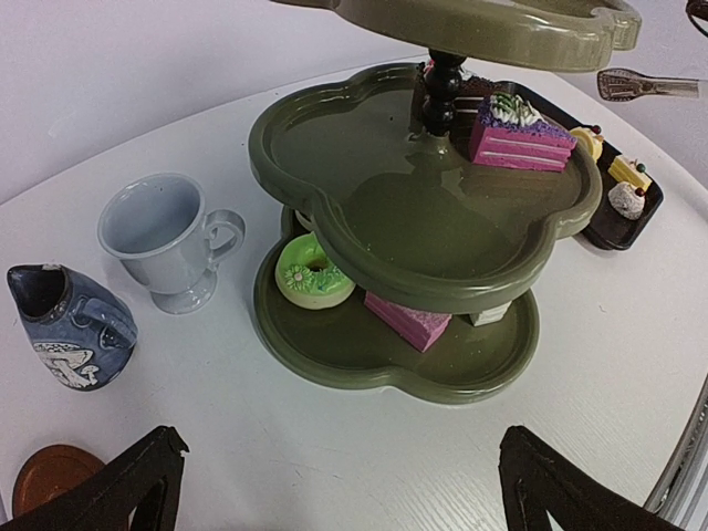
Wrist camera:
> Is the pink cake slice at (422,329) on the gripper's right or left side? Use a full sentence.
The pink cake slice at (422,329) is positioned to the gripper's right.
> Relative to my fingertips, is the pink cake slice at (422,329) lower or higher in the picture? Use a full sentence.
The pink cake slice at (422,329) is higher in the picture.
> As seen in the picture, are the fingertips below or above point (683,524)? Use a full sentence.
In the picture, the fingertips are above point (683,524).
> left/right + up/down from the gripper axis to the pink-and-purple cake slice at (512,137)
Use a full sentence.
Aligning the claw with the pink-and-purple cake slice at (512,137) in the tool frame takes 10.9 cm right and 6.6 cm up.
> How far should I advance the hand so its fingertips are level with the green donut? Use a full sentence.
Only counting the approach direction, the green donut is forward of the fingertip plane by 19.8 cm.
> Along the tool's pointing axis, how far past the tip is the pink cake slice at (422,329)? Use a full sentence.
In the gripper's forward direction, the gap from the tips to the pink cake slice at (422,329) measures 16.6 cm.
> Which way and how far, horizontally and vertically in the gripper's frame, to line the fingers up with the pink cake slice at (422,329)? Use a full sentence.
The in-plane displacement from the gripper axis to the pink cake slice at (422,329) amounts to 5.9 cm right and 7.7 cm down.
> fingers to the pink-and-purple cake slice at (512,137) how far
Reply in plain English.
Distance from the fingertips to the pink-and-purple cake slice at (512,137): 21.1 cm.
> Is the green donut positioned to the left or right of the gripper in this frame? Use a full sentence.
For alignment with the green donut, the direction of travel is left.
